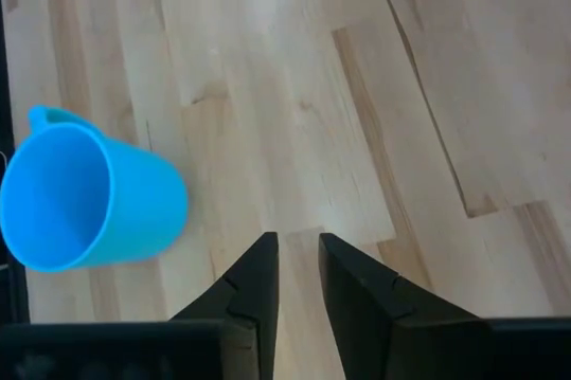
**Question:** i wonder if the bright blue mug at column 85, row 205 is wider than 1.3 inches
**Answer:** yes

